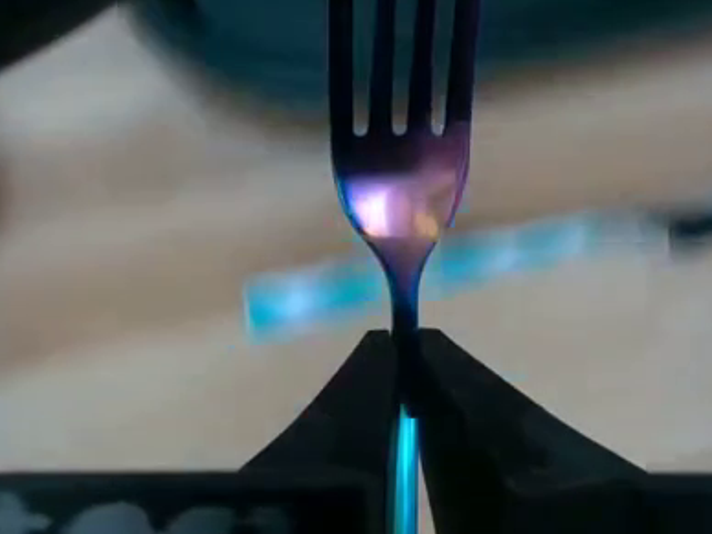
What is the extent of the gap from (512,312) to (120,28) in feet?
0.550

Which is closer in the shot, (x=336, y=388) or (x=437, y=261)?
(x=336, y=388)

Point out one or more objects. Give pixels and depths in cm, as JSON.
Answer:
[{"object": "fork", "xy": [400, 162], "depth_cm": 10.8}]

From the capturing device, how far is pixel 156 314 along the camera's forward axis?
20.3 cm

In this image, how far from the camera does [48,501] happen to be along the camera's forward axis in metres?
0.035

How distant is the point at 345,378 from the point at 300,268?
0.404ft

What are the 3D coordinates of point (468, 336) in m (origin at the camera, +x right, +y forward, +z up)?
(0.040, 0.209, -0.024)

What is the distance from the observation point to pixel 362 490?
0.118 feet

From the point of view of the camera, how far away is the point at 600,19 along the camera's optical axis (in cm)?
20.6

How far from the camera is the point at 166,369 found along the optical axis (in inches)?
8.03

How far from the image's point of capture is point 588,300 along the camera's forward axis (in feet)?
0.693

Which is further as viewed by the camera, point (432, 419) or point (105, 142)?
point (105, 142)

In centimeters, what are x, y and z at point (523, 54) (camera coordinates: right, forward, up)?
(5.6, 19.7, 7.1)

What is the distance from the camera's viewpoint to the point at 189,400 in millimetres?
205

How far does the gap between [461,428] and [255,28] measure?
167 millimetres

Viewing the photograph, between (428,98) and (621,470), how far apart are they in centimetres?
7.2

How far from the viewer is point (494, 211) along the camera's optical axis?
20.9 centimetres
